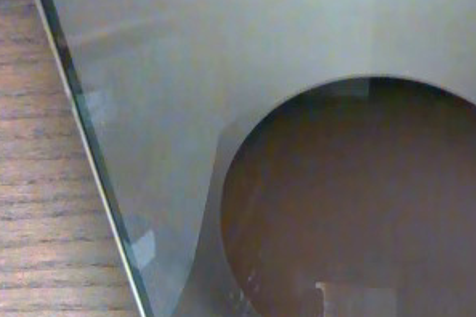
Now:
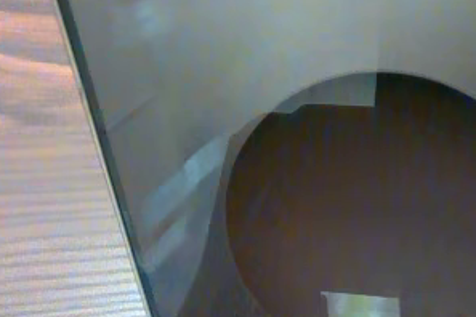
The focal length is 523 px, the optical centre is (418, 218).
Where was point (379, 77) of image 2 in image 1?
moved
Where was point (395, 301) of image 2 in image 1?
moved
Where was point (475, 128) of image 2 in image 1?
moved
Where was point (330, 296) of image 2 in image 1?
moved
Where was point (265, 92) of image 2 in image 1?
moved
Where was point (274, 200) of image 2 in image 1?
moved
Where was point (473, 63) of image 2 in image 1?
moved
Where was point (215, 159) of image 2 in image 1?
moved
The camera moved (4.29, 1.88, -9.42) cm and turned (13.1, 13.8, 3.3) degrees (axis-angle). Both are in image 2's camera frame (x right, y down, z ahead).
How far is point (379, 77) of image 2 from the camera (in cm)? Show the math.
In image 1: it moved, so can't triangulate
Depth ~ 6.9 cm
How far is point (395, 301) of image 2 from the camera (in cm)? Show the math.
In image 1: it moved, so can't triangulate
Depth ~ 8.3 cm
